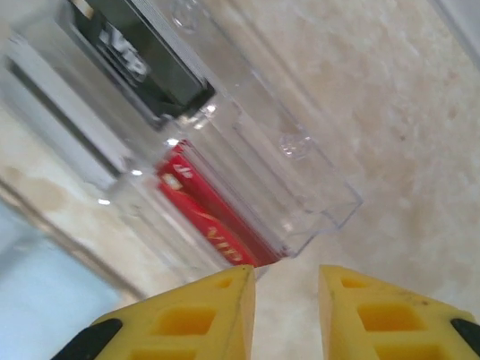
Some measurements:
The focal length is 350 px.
If the black card located at column 133, row 47 were nudged slightly to the right in the image, would the gap between it and the red card located at column 210, row 217 in the photo shrink?
yes
If someone named the wrong side of the black card located at column 133, row 47 for the red card located at column 210, row 217 from the camera's view, which side would the error say: right or left?
left
